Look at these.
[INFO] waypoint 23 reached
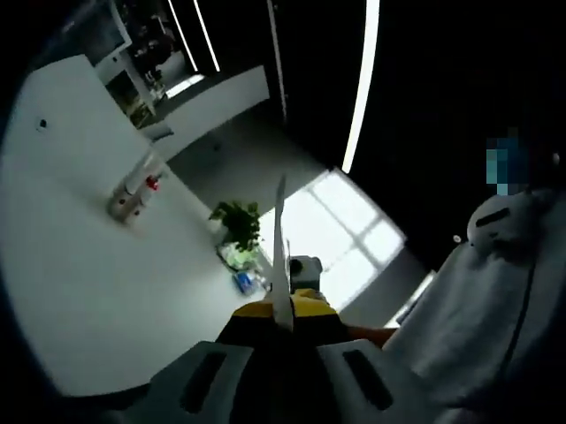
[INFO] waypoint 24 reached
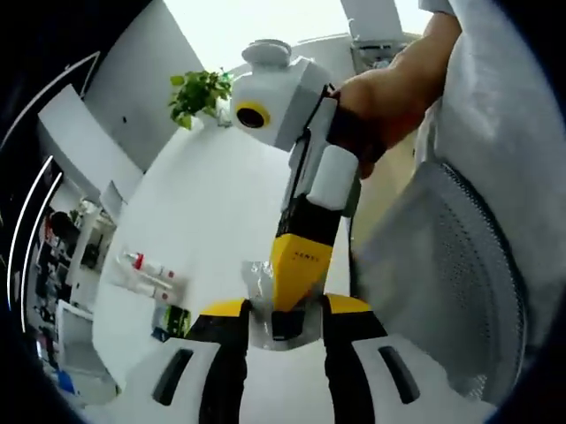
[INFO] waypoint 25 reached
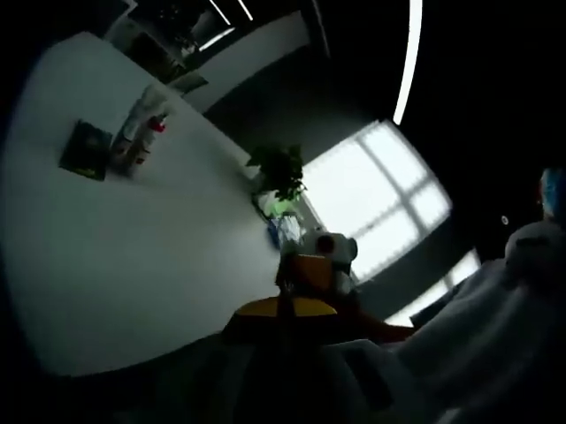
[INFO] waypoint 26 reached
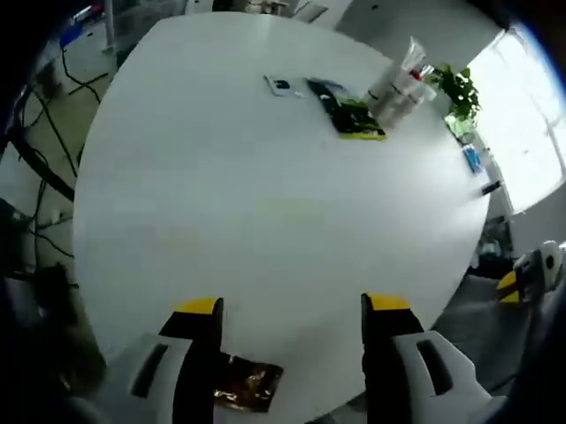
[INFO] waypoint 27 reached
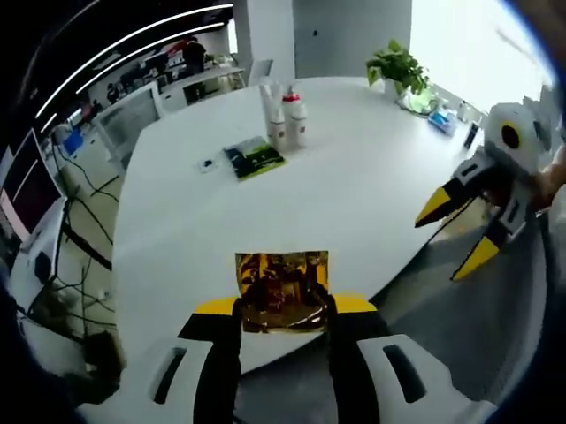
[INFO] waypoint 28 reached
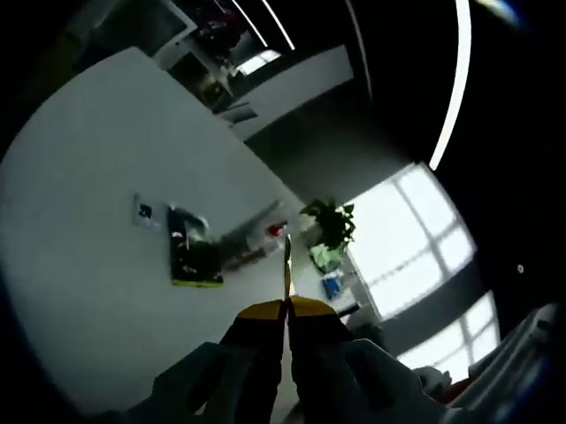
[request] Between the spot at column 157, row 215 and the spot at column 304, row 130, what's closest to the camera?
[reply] spot at column 157, row 215
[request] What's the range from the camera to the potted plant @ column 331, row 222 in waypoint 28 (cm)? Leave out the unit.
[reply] 117.1
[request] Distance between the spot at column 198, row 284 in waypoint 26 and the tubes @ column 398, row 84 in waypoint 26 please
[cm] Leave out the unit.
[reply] 38.7
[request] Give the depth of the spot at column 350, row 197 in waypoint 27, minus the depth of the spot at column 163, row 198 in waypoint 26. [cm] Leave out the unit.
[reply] 19.5
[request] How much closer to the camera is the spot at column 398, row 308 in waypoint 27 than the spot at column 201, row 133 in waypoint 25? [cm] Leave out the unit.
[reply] 65.8
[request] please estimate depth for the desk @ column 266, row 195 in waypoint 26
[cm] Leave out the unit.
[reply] 18.4
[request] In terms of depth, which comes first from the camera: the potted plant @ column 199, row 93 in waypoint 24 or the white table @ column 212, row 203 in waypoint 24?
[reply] white table
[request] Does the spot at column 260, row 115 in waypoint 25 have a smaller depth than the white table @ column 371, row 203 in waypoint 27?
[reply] nope
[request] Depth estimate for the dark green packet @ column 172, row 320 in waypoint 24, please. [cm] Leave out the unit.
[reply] 32.8
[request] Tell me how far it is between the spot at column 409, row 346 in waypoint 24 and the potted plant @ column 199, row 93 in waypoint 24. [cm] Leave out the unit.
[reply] 106.6
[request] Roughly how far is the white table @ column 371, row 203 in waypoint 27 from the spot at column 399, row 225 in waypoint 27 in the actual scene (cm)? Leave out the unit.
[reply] 6.9
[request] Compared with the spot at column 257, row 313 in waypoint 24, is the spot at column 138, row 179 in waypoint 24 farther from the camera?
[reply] yep
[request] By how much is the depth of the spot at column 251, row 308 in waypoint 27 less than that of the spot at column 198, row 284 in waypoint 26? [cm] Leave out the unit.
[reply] 3.0
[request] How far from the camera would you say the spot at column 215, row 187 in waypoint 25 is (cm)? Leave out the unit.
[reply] 69.4
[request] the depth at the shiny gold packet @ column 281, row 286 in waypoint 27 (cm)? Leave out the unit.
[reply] 11.5
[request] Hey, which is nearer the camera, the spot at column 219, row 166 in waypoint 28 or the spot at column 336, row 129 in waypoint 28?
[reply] spot at column 219, row 166 in waypoint 28
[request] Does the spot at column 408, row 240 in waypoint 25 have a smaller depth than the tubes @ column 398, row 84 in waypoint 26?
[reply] nope
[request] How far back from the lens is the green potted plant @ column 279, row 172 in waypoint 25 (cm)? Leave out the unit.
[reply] 110.4
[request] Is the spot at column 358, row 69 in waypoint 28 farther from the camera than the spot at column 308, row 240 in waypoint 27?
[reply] yep
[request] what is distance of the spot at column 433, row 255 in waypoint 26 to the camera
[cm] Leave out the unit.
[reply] 23.6
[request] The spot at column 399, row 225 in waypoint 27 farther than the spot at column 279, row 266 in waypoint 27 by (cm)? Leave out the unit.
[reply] 18.1
